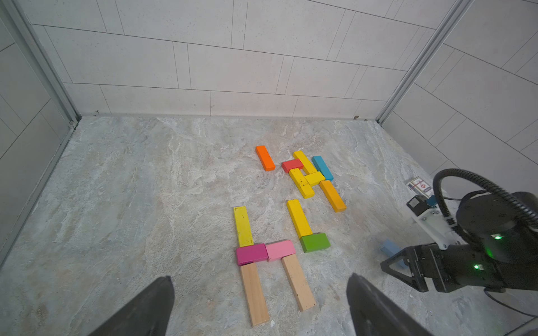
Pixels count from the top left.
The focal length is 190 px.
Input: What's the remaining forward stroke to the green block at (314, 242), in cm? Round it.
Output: I'd say 23 cm.
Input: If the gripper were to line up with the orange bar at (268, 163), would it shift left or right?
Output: Right for the orange bar at (268, 163).
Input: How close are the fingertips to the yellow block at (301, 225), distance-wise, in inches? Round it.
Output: 13 in away.
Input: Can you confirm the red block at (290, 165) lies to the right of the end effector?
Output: Yes.
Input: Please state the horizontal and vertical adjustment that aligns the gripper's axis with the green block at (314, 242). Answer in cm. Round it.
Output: Go 11 cm right and 21 cm down.
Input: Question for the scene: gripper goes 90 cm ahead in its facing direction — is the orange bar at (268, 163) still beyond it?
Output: No.
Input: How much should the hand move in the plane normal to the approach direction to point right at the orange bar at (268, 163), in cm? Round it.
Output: Shift 2 cm right and 12 cm down.
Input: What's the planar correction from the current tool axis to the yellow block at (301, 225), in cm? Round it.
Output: Shift 9 cm right and 19 cm down.
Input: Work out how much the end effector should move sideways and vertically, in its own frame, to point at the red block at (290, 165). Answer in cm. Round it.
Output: It's 8 cm right and 12 cm down in the gripper's frame.
